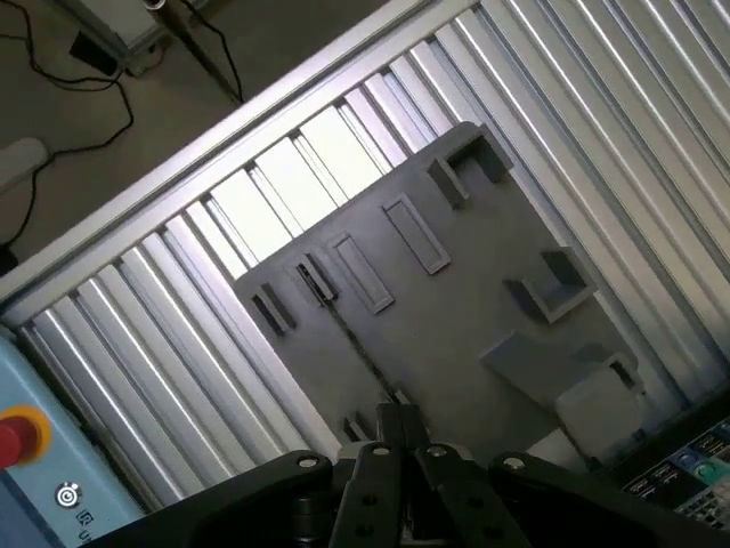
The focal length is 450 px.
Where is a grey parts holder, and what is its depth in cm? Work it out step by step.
Pixel: (402, 293)
Edge pixels: (353, 199), (527, 447)
Apparent size = √((527 - 353)² + (447 - 199)²) = 303 px
Real size ≈ 21.6 cm
Distance = focal length · real size / apparent size = 450 · 21.6 / 303 = 32.1 cm
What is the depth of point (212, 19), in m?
1.131
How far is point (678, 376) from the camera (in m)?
0.322
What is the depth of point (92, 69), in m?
1.164
